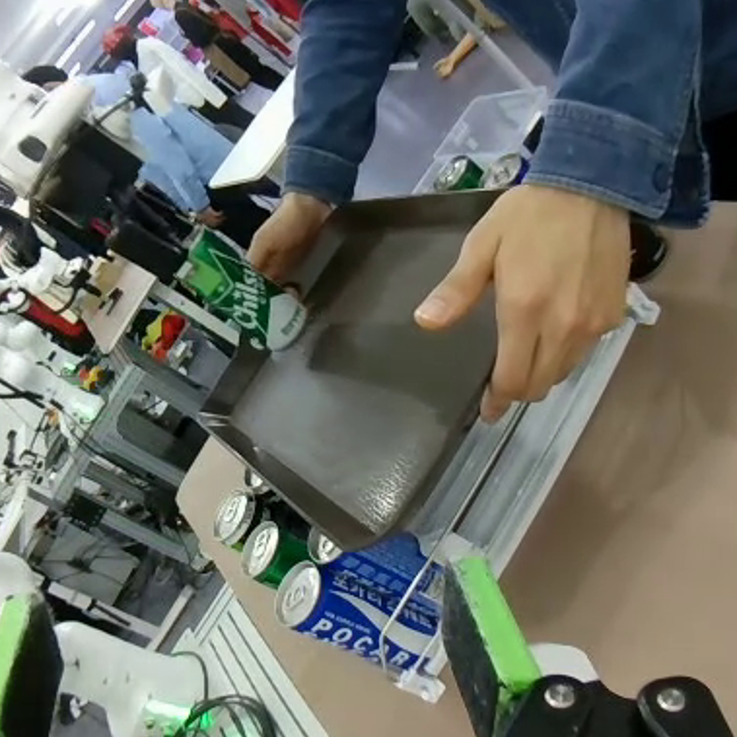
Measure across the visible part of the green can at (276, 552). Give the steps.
Physical span ≈ 4.4 cm
Edges: (259, 580), (287, 535)
Span in the image = sqrt((287 - 259)^2 + (580 - 535)^2) = 53 px
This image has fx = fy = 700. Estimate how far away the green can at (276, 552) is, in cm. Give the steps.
Distance from the camera = focal length * physical span / span in the image = 700 * 4.4 / 53 = 58.1 cm
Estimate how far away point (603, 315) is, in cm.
37.9
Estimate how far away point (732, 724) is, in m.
0.33
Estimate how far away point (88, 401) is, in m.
2.73
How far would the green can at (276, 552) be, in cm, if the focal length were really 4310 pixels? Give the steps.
Distance from the camera = focal length * physical span / span in the image = 4310 * 4.4 / 53 = 357.8 cm
